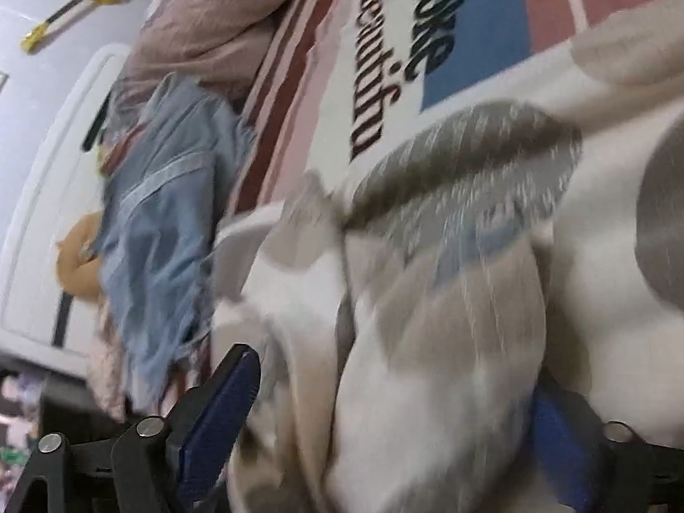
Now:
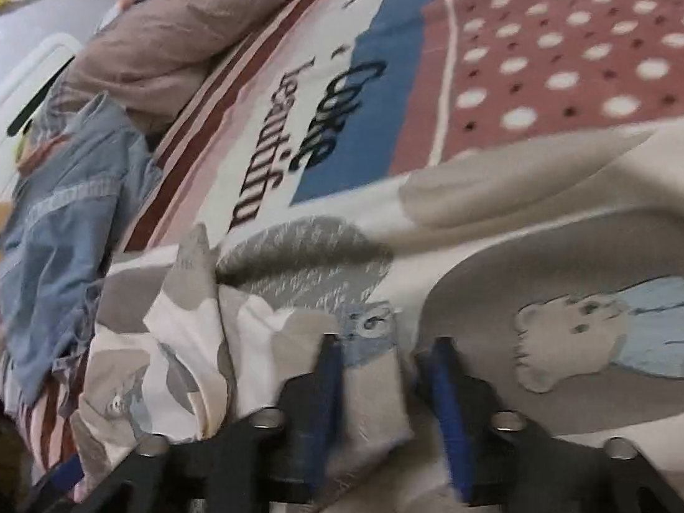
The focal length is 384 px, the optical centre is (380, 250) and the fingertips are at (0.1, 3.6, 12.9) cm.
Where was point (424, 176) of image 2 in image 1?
[592, 36]
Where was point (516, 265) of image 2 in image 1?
out of view
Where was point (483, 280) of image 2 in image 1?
out of view
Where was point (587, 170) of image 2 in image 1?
out of view
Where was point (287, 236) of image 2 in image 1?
[442, 137]
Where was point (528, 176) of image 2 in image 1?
out of view
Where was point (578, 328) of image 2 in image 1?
out of view
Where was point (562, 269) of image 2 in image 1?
out of view
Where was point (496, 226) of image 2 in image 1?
out of view
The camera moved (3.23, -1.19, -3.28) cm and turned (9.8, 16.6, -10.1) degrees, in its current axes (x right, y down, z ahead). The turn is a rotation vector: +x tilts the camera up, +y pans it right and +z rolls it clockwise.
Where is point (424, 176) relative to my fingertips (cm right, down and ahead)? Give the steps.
Same point in image 1: (592, 36)
Lens distortion: too large to triangulate
Depth by eye ~ 16.6 cm
Right of the camera = (x - centre x) * depth / focal length = (424 - 380) * 16.6 / 384 = 1.9 cm
Down from the camera = (y - centre y) * depth / focal length = (176 - 250) * 16.6 / 384 = -3.2 cm
Offset = (right, down, depth) - fingertips = (1.9, -3.2, 16.6) - (0.1, 3.6, 12.9) = (1.8, -6.8, 3.7) cm
Between the fingers? no
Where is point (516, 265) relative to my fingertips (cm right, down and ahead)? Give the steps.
Same point in image 1: out of view, so can't triangulate
Depth by eye ~ 13.1 cm
Right of the camera ~ 4.8 cm
Down from the camera ~ 0.5 cm
Offset = (right, down, depth) - fingertips = (4.8, 0.5, 13.1) - (0.1, 3.6, 12.9) = (4.7, -3.1, 0.2) cm
Between the fingers? no
